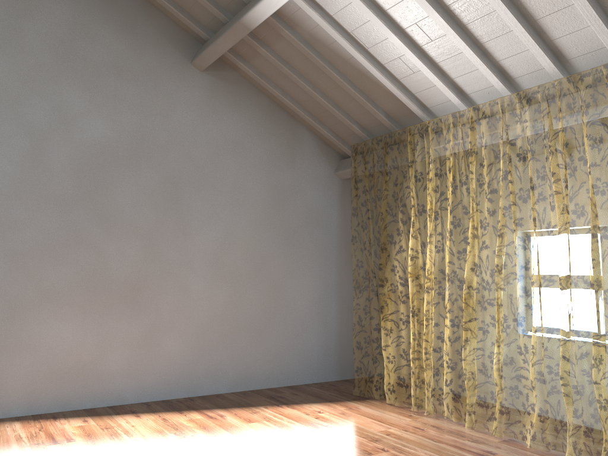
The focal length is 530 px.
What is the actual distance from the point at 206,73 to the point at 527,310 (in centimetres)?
970

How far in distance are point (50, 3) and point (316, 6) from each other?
2.33 m

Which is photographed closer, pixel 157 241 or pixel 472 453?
pixel 472 453

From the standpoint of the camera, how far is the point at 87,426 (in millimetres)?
3989

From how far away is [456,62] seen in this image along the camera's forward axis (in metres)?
4.14

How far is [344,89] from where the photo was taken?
5049 mm

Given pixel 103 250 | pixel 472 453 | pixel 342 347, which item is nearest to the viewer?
pixel 472 453

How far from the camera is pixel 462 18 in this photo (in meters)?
3.74

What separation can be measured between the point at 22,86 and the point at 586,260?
10.8m

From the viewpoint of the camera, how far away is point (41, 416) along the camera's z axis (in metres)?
4.23

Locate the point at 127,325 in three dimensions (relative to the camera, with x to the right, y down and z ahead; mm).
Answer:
(-1581, 872, 4729)

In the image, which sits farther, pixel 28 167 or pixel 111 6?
pixel 111 6

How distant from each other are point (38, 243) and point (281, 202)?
94.5 inches

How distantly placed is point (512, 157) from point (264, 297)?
9218mm

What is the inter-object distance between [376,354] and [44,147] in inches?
501

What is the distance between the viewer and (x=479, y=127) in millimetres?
13079

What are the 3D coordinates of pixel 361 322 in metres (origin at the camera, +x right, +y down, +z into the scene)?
(1.76, 2.86, 16.01)

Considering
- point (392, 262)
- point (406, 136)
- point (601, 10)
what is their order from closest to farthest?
point (601, 10), point (406, 136), point (392, 262)

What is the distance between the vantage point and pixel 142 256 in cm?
484

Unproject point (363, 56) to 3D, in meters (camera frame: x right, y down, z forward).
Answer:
(0.50, -1.44, 4.42)

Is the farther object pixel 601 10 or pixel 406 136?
pixel 406 136

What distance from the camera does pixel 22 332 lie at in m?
4.27

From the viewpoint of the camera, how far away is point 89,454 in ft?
11.0
